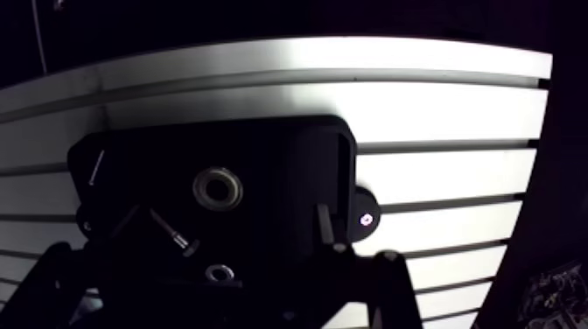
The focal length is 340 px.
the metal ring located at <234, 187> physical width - 3.4 centimeters
